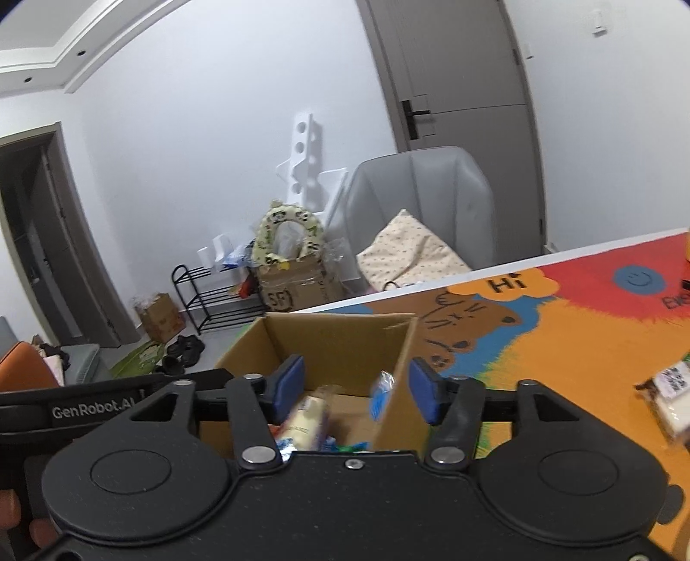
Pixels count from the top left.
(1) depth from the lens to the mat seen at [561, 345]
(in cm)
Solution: 30.0 cm
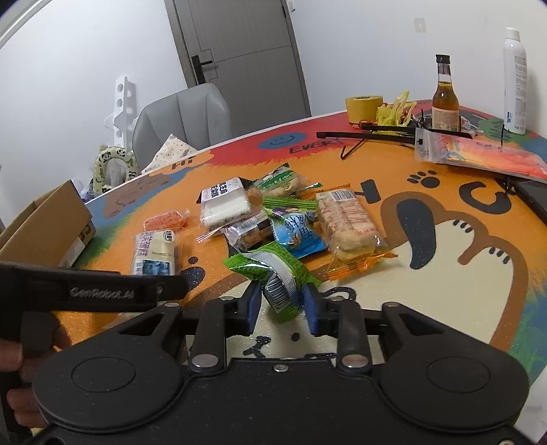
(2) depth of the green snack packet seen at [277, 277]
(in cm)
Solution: 12.9 cm
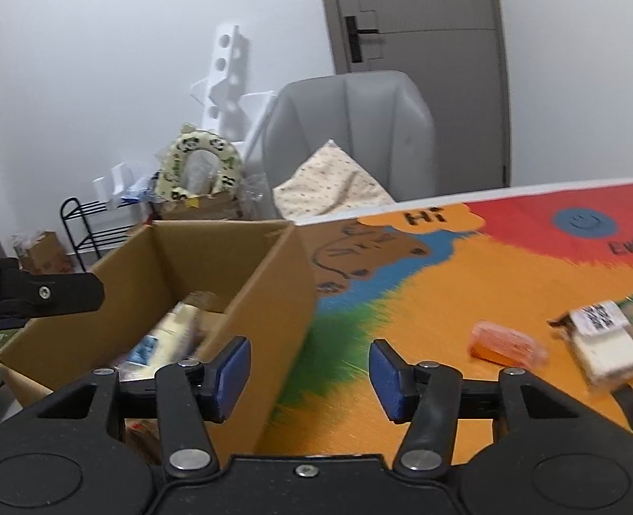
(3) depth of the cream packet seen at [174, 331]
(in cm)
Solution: 29.3 cm
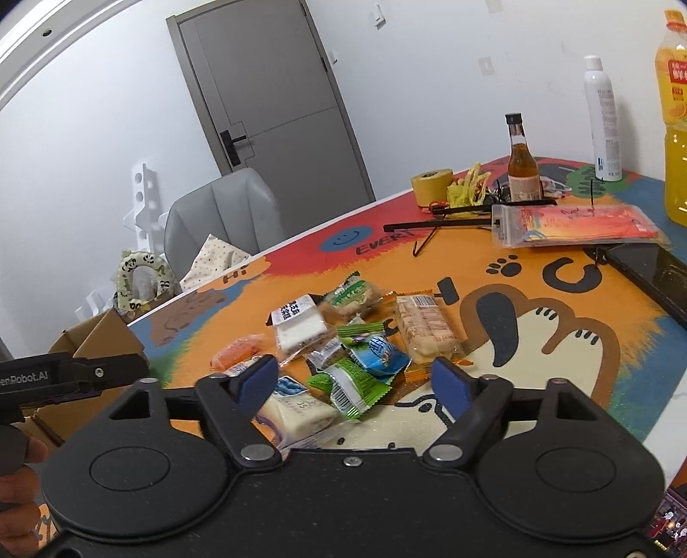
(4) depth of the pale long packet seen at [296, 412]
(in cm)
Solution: 21.1 cm
